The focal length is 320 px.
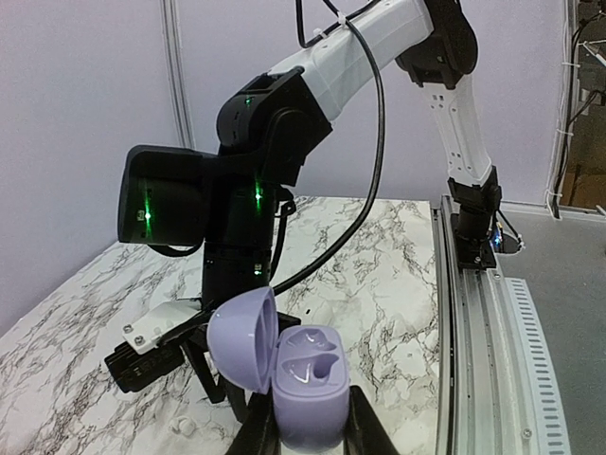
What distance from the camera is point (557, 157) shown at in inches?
23.24

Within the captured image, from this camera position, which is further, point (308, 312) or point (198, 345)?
point (308, 312)

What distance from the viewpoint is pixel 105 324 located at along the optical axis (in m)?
0.425

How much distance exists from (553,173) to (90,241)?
3.640ft

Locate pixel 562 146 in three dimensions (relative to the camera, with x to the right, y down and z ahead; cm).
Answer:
(59.7, -20.5, 56.9)

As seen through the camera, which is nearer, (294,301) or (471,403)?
(471,403)

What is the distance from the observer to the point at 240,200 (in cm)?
22.3

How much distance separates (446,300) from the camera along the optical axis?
42.0 cm

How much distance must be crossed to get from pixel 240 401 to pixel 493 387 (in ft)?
0.878

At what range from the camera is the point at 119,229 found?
0.188 m

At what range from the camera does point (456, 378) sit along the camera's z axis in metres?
0.306

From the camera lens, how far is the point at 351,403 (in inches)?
3.10

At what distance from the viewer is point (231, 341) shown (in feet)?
0.261

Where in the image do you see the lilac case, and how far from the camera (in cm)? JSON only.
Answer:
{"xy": [305, 384], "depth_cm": 7.6}

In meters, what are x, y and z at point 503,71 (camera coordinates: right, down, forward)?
(0.434, -0.362, 0.560)

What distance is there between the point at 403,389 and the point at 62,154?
741 millimetres

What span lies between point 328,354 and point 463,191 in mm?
483

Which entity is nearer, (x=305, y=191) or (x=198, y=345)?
(x=198, y=345)
